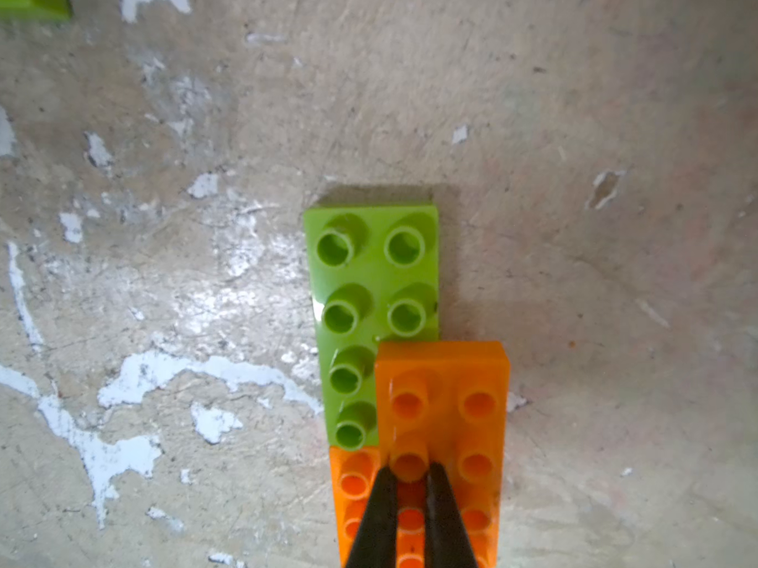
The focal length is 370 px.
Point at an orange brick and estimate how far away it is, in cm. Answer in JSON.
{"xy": [442, 381], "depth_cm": 8.6}
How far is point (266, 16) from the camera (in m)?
0.084
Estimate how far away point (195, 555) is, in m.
0.136
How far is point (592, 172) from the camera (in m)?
0.092
